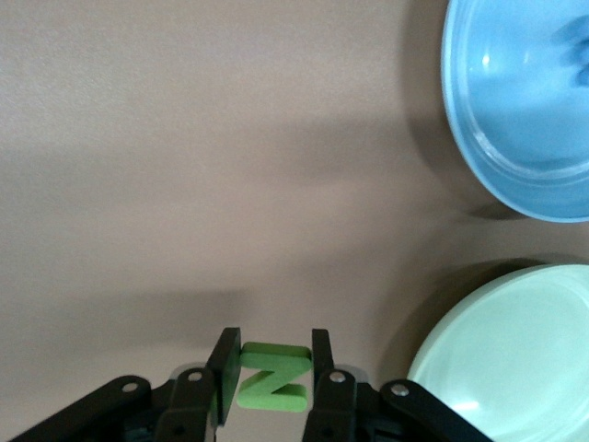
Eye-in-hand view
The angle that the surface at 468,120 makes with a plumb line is 61 degrees.
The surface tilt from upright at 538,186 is 56 degrees.
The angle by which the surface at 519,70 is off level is 2 degrees.
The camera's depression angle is 72 degrees.
